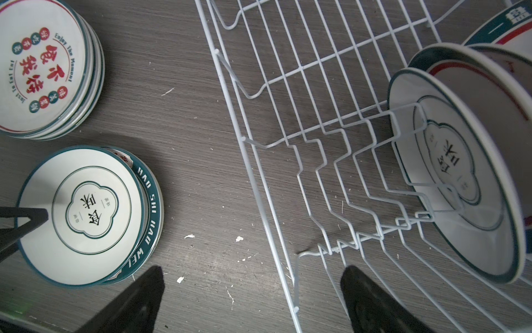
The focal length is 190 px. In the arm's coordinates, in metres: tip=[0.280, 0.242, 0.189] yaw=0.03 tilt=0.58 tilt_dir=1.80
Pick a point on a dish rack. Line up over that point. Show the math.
Dish rack: pixel (396, 247)
Spot straight below the gripper: (272, 218)
Gap right in the picture ~ 0.166 m
Gap up in the picture ~ -0.033 m
Picture right, in the arm's axes = (cos(yaw), sin(yaw)) = (cos(0.03), sin(0.03)) = (1.000, 0.030)
Picture up, in the arm's axes = (-sin(yaw), cos(yaw)) = (-0.030, 1.000)
Move = gap right * picture right + gap up * picture up = 0.166 * (1.000, 0.030) + (-0.033) * (-0.030, 1.000) = (0.167, -0.028) m
New position = tip + move = (0.280, 0.242) + (0.167, -0.028) = (0.447, 0.214) m
Distance to move = sqrt(0.167**2 + (-0.028)**2) = 0.169 m
Already lined up (within 0.02 m)? 0.169 >= 0.02, so no
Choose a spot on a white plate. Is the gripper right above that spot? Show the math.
White plate: pixel (449, 154)
Spot straight below the gripper: (272, 218)
Gap right in the picture ~ 0.162 m
Gap up in the picture ~ 0.070 m
Picture right, in the arm's axes = (cos(yaw), sin(yaw)) = (cos(0.03), sin(0.03)) = (1.000, 0.030)
Picture up, in the arm's axes = (-sin(yaw), cos(yaw)) = (-0.030, 1.000)
Move = gap right * picture right + gap up * picture up = 0.162 * (1.000, 0.030) + 0.070 * (-0.030, 1.000) = (0.160, 0.075) m
New position = tip + move = (0.280, 0.242) + (0.160, 0.075) = (0.440, 0.317) m
Distance to move = sqrt(0.160**2 + 0.075**2) = 0.177 m
Lined up (within 0.02 m)? 0.177 >= 0.02, so no
